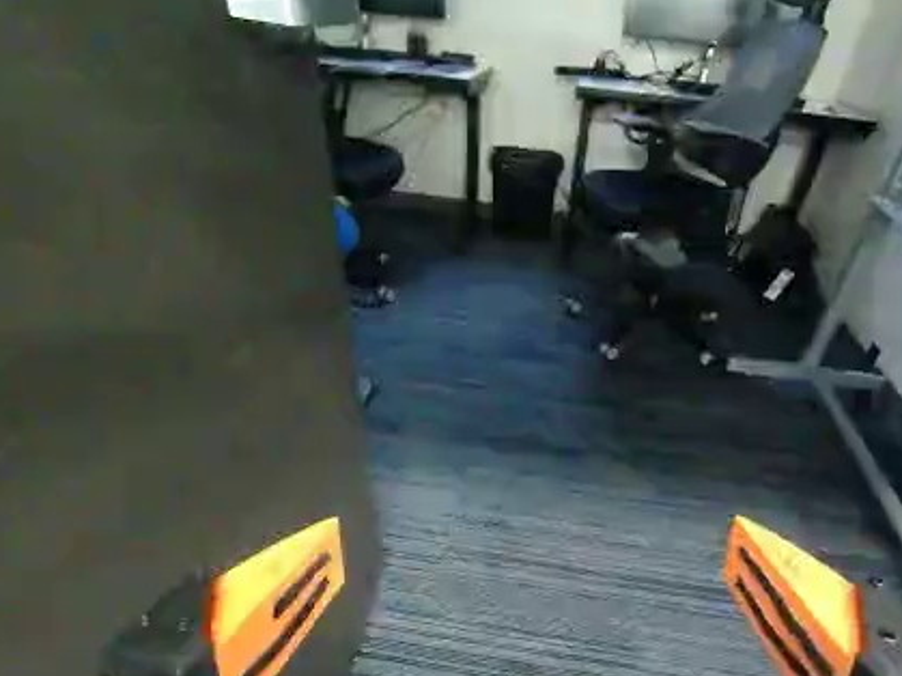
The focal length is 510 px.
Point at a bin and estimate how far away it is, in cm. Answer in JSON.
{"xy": [526, 190], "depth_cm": 264.3}
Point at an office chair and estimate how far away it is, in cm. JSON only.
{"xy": [741, 93], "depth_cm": 161.7}
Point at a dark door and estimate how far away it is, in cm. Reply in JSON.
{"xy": [54, 308], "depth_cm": 27.8}
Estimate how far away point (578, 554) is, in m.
1.203
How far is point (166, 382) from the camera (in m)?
0.374
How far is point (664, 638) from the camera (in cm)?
105.7
